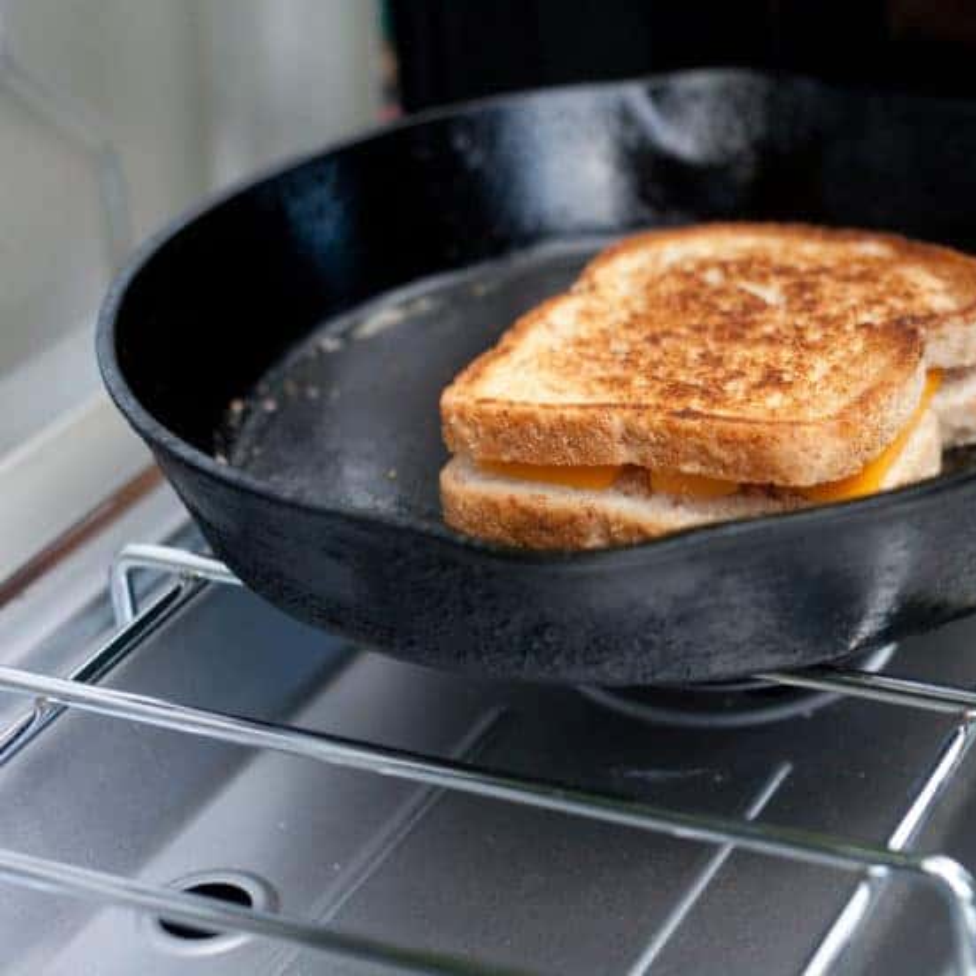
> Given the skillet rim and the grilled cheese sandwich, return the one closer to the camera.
skillet rim
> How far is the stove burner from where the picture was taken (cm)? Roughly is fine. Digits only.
69
